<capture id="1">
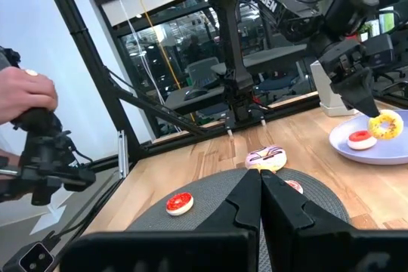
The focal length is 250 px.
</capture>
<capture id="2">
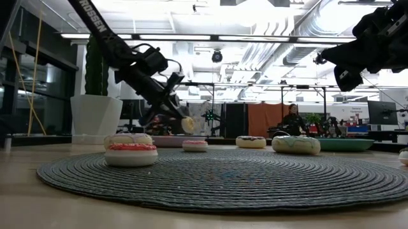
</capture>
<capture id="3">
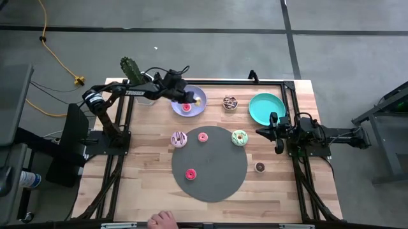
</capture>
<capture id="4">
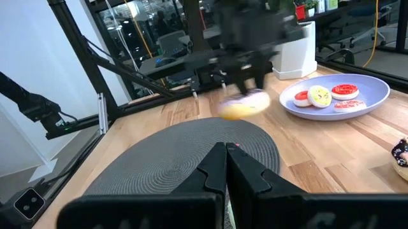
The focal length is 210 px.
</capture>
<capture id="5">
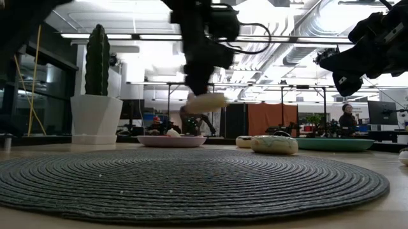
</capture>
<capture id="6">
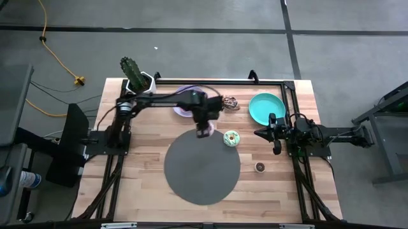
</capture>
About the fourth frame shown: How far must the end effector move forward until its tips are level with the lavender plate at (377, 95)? 279 millimetres
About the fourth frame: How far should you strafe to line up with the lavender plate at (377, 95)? right by 306 millimetres
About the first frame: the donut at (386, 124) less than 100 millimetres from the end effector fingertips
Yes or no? no
